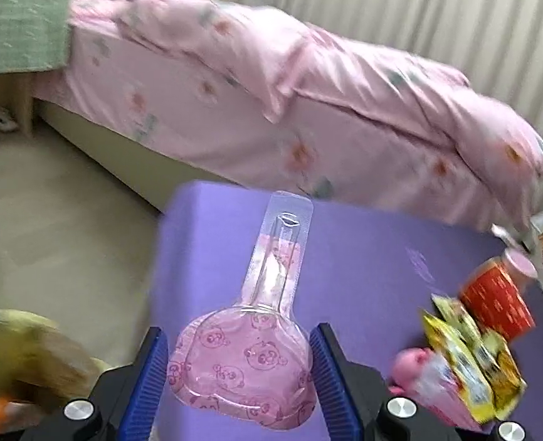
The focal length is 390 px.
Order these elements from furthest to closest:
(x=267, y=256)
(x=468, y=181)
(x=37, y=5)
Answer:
(x=37, y=5), (x=468, y=181), (x=267, y=256)

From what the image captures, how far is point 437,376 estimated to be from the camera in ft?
0.735

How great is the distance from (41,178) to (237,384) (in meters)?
1.454

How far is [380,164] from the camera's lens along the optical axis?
0.752 m

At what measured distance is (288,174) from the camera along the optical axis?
885 millimetres

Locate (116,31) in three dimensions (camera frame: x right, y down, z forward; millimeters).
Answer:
(-519, -670, 1150)

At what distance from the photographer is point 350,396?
82mm

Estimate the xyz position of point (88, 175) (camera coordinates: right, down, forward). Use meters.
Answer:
(-0.700, -0.181, 1.367)

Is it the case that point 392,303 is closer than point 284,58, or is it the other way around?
point 392,303

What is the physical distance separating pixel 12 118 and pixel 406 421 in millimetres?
2029

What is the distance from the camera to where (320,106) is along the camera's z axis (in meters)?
0.795

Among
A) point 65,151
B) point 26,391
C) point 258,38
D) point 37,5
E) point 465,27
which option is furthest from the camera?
point 465,27

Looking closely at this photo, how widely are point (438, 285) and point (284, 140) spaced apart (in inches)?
20.87

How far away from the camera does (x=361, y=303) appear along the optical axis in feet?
1.225

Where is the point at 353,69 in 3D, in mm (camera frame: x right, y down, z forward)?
(177, -319, 763)

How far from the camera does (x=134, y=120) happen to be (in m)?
1.172

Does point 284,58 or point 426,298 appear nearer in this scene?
point 426,298

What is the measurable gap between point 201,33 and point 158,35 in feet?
0.667

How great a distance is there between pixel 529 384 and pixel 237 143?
2.661ft

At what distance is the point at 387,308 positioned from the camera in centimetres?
37.7

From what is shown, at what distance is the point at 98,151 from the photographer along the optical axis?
1355mm

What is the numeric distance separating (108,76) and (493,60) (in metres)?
2.115

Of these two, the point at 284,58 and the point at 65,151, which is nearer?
the point at 284,58
